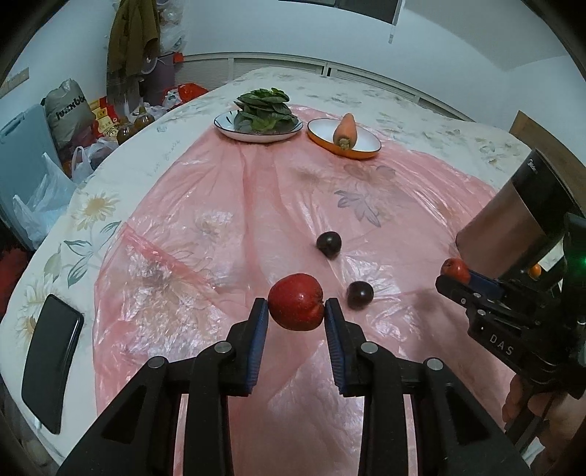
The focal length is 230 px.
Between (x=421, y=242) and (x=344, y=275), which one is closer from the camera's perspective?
(x=344, y=275)

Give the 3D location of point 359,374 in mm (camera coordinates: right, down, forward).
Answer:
(22, 44, 66)

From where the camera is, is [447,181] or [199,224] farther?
[447,181]

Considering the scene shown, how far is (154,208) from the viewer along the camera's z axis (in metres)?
0.249

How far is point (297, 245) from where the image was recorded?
0.249 metres

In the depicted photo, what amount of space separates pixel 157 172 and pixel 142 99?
5.598ft

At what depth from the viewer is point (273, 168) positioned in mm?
330

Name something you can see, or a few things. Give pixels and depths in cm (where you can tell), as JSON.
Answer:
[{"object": "white plate", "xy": [223, 128], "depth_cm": 37.6}, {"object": "red apple", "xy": [296, 301], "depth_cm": 10.9}, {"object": "black phone", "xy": [51, 366]}, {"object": "pink plastic sheet", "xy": [205, 204], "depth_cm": 26.2}, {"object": "orange plate", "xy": [322, 141], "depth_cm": 40.8}, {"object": "carrot", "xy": [345, 130], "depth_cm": 39.7}]

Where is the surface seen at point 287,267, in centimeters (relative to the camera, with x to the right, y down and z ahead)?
(-0.7, 2.1, 23.1)

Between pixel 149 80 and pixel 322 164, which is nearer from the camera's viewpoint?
pixel 322 164

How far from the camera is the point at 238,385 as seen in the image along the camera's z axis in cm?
6.1

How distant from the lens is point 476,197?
1.403ft

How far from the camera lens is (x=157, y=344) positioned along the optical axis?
0.512 feet

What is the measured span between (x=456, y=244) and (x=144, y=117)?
1.621 meters

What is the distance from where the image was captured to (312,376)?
0.165 m

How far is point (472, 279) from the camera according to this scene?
0.544 feet

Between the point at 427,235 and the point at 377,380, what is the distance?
30.7cm

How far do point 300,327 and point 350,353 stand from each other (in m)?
0.040
